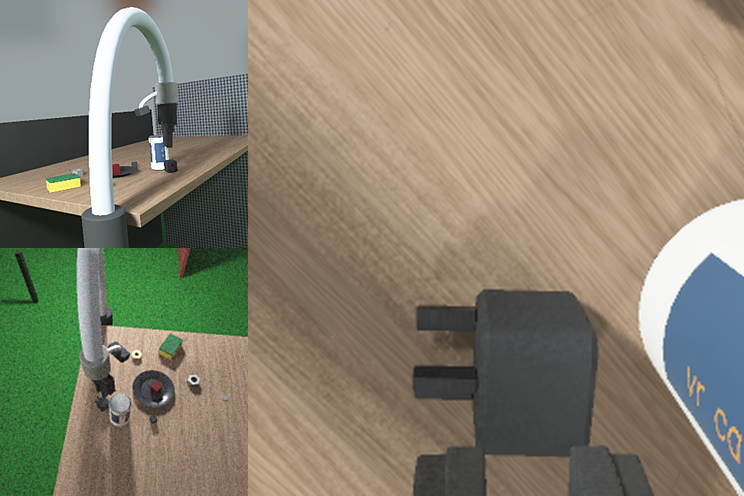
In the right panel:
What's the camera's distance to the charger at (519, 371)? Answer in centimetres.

17.7

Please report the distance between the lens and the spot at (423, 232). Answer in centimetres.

20.7

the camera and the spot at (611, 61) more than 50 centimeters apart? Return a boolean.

false

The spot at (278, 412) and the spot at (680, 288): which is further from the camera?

spot at (278, 412)

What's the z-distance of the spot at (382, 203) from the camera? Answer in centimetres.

20.4

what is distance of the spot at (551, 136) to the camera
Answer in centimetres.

20.2

